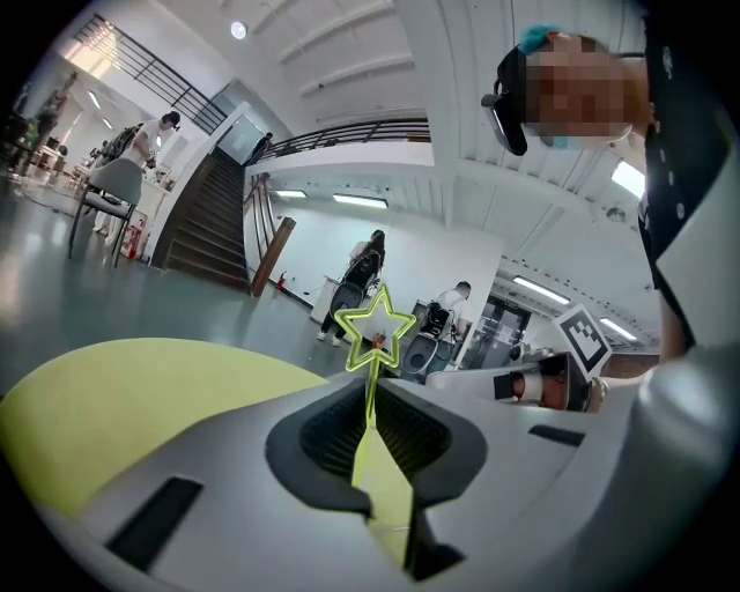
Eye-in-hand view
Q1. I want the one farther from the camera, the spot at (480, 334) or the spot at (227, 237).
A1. spot at (480, 334)

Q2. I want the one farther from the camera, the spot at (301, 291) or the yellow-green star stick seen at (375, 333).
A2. spot at (301, 291)

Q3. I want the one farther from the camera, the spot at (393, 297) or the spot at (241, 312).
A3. spot at (393, 297)

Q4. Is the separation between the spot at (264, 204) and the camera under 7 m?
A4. Yes

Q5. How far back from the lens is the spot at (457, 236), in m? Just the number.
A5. 2.62

